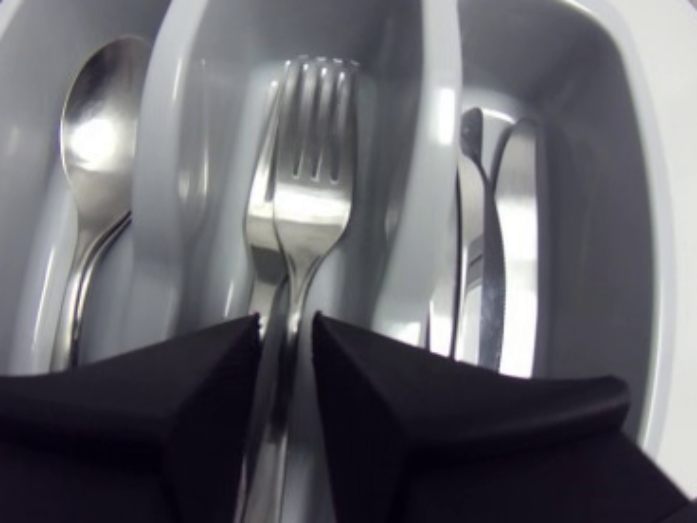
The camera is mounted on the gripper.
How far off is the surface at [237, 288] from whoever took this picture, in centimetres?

12.8

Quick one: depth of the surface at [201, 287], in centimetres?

11.9

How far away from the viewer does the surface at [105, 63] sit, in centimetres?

11.3

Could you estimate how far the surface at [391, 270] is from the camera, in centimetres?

10.5

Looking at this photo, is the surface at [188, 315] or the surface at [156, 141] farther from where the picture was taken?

surface at [188, 315]

